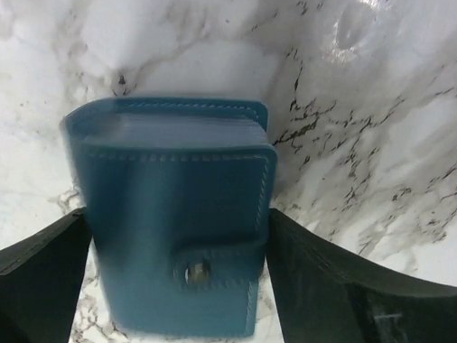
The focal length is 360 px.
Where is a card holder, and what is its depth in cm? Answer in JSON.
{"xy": [174, 172], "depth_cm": 11.2}
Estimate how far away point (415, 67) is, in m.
0.13
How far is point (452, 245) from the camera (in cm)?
15.8
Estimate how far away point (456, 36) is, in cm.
12.0
